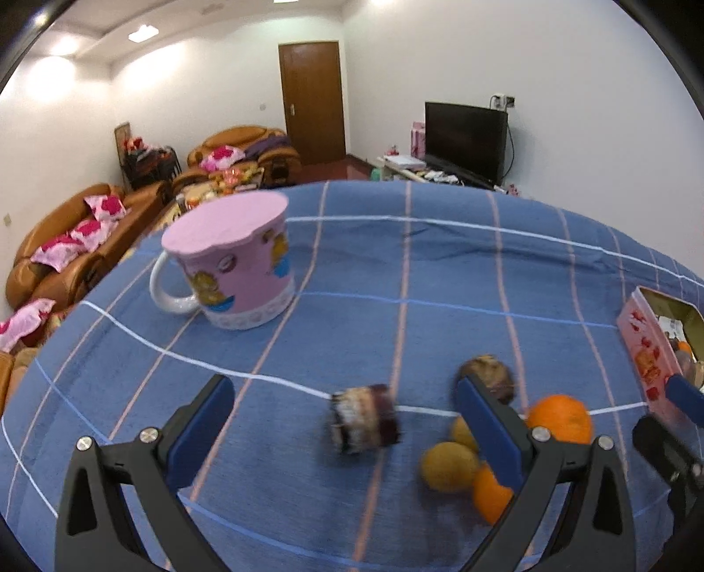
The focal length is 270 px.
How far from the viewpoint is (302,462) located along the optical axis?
12.0cm

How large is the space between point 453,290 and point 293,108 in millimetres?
4171

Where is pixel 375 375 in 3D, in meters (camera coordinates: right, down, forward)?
(0.020, 0.046, 0.161)

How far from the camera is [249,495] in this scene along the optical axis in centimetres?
10.4

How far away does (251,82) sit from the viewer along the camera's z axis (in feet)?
8.918

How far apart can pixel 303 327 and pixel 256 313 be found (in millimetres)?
37

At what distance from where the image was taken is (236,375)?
16.5cm

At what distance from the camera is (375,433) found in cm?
11.1

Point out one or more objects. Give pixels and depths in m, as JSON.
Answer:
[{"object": "cloth", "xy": [440, 273], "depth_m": 0.226}]

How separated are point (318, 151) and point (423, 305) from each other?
424.0cm

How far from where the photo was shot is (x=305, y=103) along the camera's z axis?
3175 mm

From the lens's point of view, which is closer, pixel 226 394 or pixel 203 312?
pixel 226 394

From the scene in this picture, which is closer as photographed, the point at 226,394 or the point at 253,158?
the point at 226,394

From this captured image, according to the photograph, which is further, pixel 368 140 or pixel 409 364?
pixel 368 140

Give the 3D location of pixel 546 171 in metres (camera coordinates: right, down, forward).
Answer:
(1.033, -0.662, 0.967)

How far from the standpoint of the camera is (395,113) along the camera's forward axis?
2.247 metres

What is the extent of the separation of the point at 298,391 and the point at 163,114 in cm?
442.6

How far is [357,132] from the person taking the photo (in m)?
3.317
